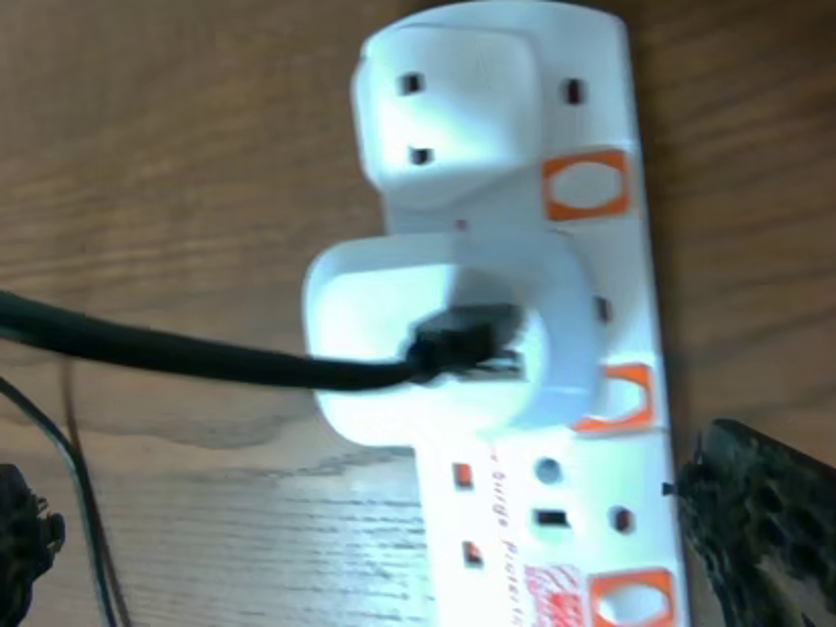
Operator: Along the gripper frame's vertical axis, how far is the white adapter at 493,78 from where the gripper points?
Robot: up: 4.3 cm
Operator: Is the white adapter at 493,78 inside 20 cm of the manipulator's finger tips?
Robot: yes
